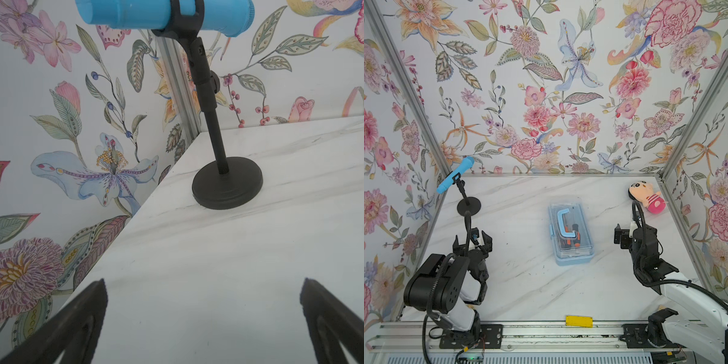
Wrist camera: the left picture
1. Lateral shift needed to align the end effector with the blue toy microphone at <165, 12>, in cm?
3.3 to the left
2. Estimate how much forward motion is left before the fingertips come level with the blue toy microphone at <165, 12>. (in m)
0.169
